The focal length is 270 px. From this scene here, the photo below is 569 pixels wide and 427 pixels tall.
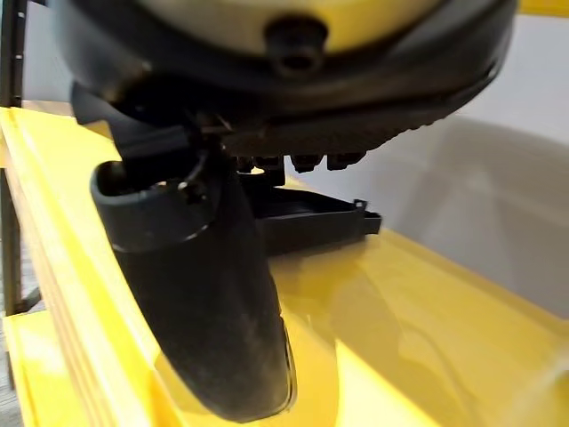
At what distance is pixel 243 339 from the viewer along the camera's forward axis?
7.1 cm

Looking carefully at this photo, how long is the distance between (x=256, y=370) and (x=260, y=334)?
1.2cm

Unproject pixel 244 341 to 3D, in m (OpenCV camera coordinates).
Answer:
(-0.010, 0.032, 0.071)

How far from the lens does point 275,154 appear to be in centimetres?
7.3

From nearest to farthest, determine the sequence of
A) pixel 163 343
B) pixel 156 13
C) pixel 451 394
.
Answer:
1. pixel 156 13
2. pixel 163 343
3. pixel 451 394

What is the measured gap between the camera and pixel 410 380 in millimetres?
140

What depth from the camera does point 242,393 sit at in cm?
8.0

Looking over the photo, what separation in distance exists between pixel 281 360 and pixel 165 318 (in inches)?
1.58

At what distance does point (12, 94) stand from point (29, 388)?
49.5 cm

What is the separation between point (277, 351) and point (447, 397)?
0.393 ft

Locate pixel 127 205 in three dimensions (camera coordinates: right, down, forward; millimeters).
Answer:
(-30, -3, 52)

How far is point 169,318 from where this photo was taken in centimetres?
6.4

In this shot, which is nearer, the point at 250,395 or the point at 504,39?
the point at 504,39

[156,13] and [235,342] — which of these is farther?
[235,342]

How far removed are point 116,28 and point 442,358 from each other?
207mm

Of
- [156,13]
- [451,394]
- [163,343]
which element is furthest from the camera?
[451,394]

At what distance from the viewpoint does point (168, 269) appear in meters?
0.057

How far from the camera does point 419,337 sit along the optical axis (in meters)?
0.172

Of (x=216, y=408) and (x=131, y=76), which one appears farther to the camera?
(x=216, y=408)

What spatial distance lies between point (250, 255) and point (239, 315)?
1.5 centimetres

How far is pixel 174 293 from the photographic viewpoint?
0.060m

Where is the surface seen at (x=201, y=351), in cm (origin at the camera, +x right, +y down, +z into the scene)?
(-2.1, 3.4, 6.9)

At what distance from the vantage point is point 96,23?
43mm
